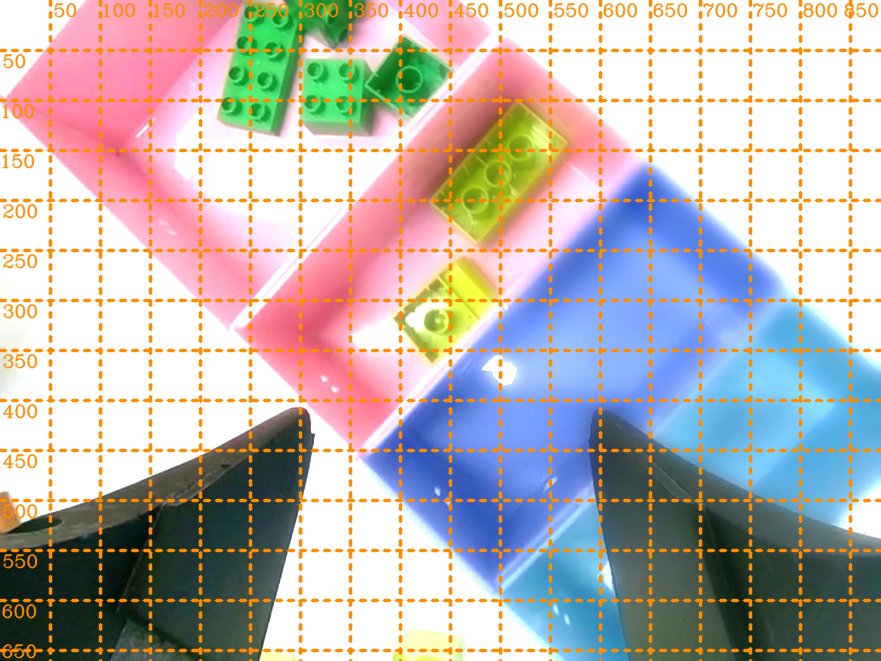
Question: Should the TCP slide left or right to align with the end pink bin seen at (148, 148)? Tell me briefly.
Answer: Should be left.

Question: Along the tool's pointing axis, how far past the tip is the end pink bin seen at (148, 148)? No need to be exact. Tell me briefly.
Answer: About 20 cm along the axis.

